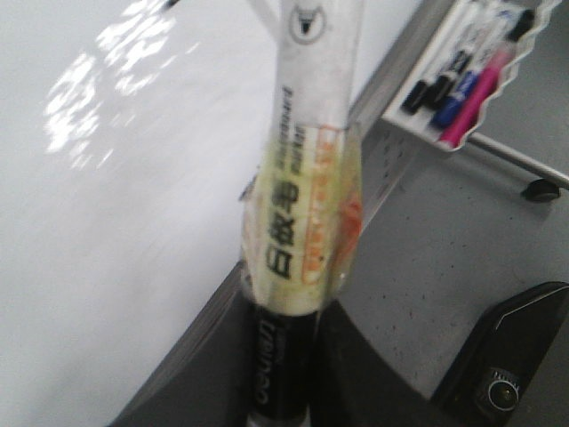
The point at (205, 321) lies at roughly 22.6 cm from the camera.
The camera is separated from the point at (100, 391) by 20.8 cm.
The point at (2, 171) has a depth from the camera of 16.9 cm.
The distance from the camera to the point at (493, 226) is 101.3 cm.
Behind the point at (294, 359), at a greater camera distance, sits the point at (520, 43), by 31.4 cm.
